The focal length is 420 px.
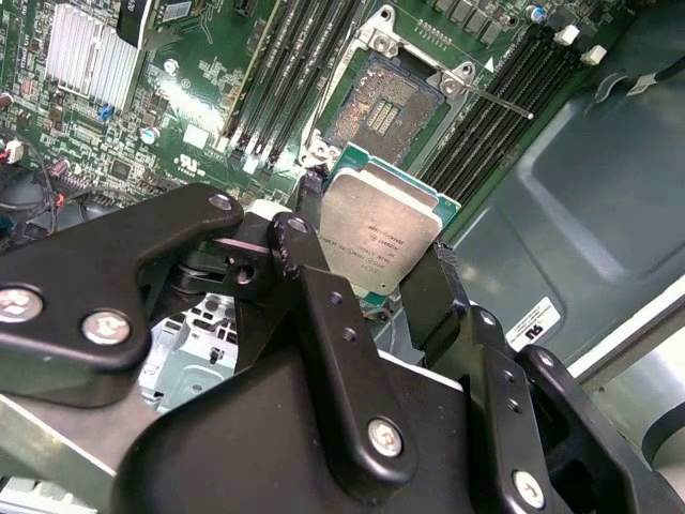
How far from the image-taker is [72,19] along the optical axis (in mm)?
220

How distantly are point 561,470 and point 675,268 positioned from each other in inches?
3.97

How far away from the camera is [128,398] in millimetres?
64

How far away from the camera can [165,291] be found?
99 millimetres

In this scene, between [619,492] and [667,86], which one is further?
[667,86]

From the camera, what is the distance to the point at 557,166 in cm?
24.3

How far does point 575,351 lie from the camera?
173mm

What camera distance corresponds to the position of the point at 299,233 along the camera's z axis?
11.0cm

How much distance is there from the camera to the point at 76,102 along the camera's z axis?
25.2 cm

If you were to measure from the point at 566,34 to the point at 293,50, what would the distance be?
0.473 feet

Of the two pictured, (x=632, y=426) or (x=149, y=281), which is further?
(x=632, y=426)

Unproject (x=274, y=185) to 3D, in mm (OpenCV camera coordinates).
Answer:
(-44, -46, 283)

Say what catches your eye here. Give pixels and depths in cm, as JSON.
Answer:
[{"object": "cpu", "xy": [381, 231], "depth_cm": 14.6}]

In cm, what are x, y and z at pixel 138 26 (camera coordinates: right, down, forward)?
(-8.2, -9.3, 17.0)

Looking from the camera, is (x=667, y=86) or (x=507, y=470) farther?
(x=667, y=86)

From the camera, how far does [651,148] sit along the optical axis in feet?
0.623

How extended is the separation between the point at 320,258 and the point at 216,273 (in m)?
0.027

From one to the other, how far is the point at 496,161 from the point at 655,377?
8.27 inches
